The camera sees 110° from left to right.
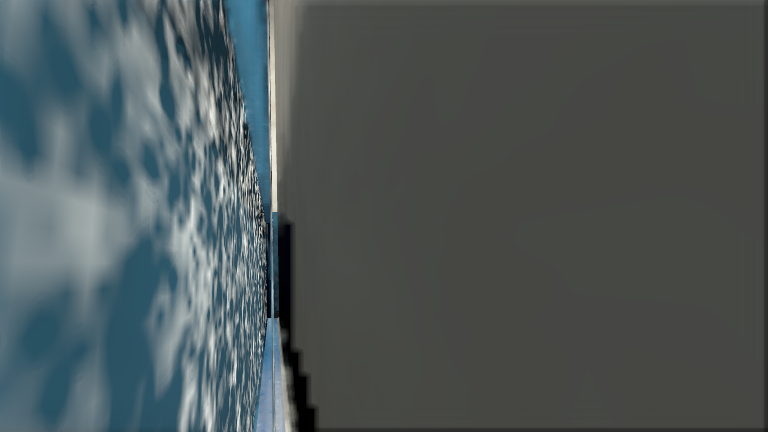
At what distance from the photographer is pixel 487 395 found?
6.9 cm

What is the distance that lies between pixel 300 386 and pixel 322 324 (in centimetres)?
37.8

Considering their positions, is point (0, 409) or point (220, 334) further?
point (220, 334)

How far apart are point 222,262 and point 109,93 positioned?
12.79 inches

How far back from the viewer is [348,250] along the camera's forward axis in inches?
7.60

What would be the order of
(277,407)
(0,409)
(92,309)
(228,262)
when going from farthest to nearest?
(277,407) > (228,262) > (92,309) > (0,409)

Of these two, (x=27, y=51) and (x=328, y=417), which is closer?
(x=27, y=51)

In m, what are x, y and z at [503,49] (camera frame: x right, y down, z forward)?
(0.028, -0.038, 0.062)

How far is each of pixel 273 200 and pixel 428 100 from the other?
3.19 meters

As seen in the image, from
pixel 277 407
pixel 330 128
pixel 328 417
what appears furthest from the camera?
pixel 277 407

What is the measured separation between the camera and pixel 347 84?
0.19 meters

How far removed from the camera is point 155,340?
172mm

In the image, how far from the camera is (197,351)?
266 millimetres

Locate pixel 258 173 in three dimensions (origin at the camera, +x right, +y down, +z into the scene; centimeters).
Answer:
(-62.6, -21.2, 134.7)

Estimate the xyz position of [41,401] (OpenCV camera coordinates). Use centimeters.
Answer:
(-11.1, 6.0, 8.8)

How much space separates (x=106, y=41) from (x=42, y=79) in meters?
0.05

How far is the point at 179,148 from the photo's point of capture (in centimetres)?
22.3

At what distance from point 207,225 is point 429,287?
313 millimetres

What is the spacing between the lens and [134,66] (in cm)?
15.1

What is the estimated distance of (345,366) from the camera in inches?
8.10

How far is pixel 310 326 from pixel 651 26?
0.43 meters

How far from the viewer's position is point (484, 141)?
0.07m
